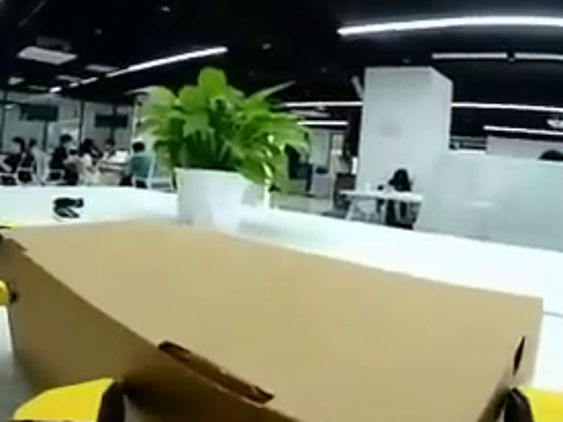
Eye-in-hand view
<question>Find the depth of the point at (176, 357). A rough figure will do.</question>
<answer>Approx. 11 cm.</answer>
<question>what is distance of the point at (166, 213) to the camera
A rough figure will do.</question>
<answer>Approx. 112 cm.</answer>
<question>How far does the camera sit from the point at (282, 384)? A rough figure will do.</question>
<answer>Approx. 10 cm.</answer>
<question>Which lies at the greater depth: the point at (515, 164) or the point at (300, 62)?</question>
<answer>The point at (300, 62).</answer>
